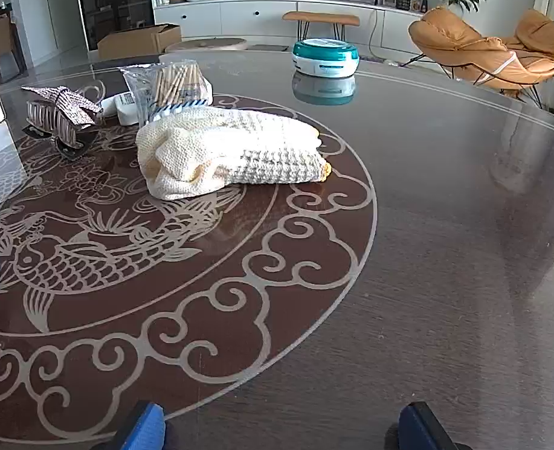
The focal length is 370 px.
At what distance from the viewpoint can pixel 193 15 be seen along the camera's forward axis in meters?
2.634

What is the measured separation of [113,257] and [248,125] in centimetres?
9.7

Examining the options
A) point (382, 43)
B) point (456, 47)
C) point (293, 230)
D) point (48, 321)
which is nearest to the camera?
point (48, 321)

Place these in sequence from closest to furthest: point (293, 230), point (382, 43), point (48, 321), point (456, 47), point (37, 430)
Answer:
point (37, 430), point (48, 321), point (293, 230), point (456, 47), point (382, 43)

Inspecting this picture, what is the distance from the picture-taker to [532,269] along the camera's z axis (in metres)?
0.164

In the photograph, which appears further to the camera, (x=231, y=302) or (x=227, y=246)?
(x=227, y=246)

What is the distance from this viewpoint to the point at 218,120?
19.7cm

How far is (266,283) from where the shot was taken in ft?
0.512

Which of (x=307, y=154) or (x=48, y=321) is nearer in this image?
(x=48, y=321)

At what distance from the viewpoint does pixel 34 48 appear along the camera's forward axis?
328.5 cm

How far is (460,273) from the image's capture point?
0.527 feet

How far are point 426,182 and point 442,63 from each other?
1.747m

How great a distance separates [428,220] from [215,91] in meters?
0.248

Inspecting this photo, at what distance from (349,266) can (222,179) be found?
0.266ft

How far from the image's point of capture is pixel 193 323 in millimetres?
140

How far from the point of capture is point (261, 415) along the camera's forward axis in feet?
0.364

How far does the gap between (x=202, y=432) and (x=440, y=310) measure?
0.107m

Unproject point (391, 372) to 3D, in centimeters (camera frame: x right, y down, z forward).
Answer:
(4.2, 5.2, 12.2)

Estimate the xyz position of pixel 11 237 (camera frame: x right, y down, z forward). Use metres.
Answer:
(-0.165, -0.002, 0.190)

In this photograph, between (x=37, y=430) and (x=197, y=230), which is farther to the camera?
(x=197, y=230)

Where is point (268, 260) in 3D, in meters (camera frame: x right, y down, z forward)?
(-0.004, 0.016, 0.166)

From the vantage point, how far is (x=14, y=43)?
3108 mm

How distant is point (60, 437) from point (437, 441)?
0.125 meters
